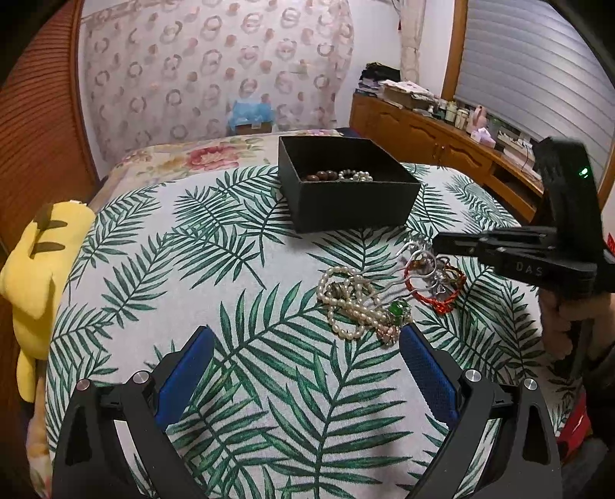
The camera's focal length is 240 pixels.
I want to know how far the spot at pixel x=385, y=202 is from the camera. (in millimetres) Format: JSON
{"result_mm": 220}
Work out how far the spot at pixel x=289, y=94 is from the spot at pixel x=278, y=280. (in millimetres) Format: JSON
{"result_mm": 2110}
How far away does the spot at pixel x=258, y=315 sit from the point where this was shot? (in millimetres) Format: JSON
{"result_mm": 165}
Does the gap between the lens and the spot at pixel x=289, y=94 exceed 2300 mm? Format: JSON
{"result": false}
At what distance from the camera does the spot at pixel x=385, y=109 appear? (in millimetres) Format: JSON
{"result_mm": 1570}
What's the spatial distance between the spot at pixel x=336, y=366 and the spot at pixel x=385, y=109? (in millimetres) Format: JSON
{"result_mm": 2033}
